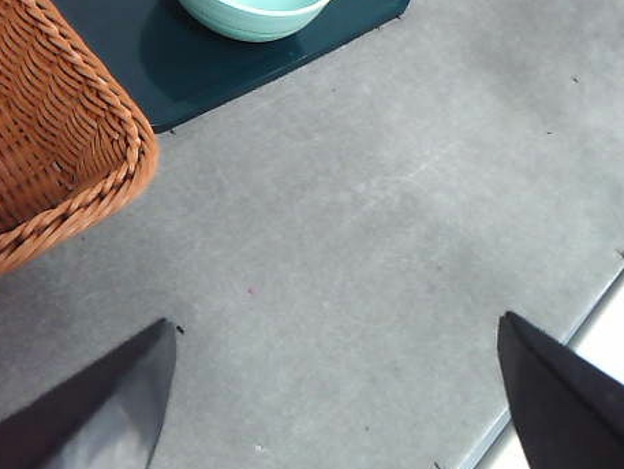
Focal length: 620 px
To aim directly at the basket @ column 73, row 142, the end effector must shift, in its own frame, down.
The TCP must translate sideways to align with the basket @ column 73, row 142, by 14.0 centimetres to the left.
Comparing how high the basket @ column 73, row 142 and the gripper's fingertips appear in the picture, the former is higher.
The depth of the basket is 32.5 centimetres.
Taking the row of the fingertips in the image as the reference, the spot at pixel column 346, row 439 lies below it.
